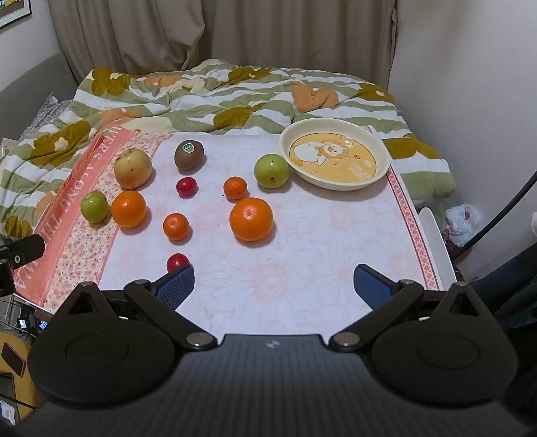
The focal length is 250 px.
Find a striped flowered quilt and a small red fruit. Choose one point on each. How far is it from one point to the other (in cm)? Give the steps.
Striped flowered quilt: pixel (218, 97), depth: about 100.7 cm
Small red fruit: pixel (187, 185), depth: about 37.8 cm
Offset in the image plane: about 45.2 cm
Depth offset = 100.7 - 37.8 = 62.9 cm
Distance = sqrt(offset in the image plane^2 + depth offset^2) = sqrt(45.2^2 + 62.9^2) = 77.5 cm
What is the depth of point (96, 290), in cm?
7.0
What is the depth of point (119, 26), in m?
0.988
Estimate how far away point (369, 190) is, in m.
0.399
